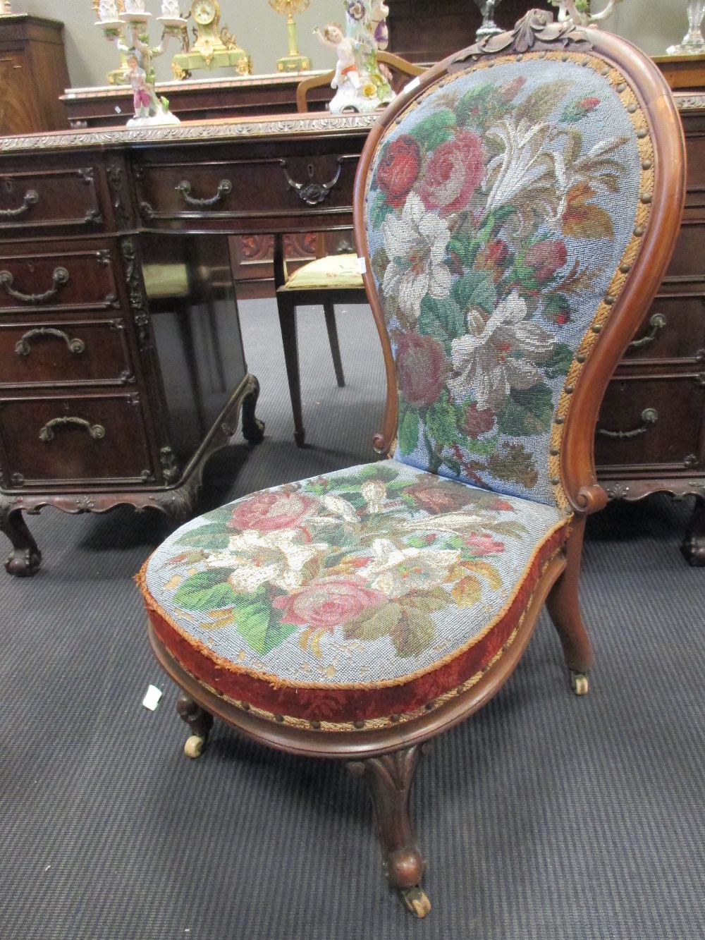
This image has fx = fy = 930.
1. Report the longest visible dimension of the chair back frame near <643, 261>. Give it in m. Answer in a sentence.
I'd put the chair back frame near <643, 261> at 0.558 m.
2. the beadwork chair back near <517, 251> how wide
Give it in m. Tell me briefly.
About 0.375 m across.
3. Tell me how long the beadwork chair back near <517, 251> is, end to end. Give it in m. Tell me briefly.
Somewhere around 0.584 m.
